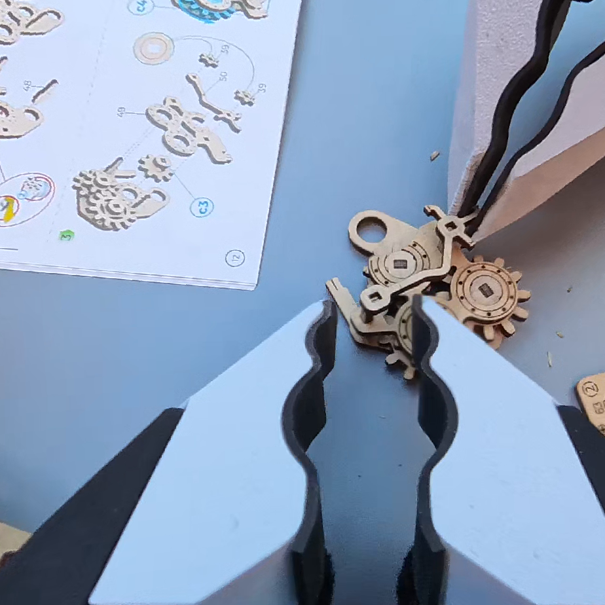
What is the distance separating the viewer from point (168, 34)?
22.5cm

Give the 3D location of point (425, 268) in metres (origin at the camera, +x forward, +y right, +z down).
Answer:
(0.162, 0.040, -0.009)

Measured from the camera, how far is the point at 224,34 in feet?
0.730

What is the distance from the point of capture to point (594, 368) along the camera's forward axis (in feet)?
0.499

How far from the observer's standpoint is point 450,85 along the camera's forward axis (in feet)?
0.687

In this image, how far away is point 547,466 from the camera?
75mm

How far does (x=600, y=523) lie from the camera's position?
65mm

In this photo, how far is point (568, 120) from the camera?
0.132m

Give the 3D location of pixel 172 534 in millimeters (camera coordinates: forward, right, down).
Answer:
(73, -17, 33)

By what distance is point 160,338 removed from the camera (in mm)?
172

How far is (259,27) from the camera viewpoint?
22.3 centimetres

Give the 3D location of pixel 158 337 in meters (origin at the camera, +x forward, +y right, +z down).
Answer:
(0.172, -0.042, 0.013)
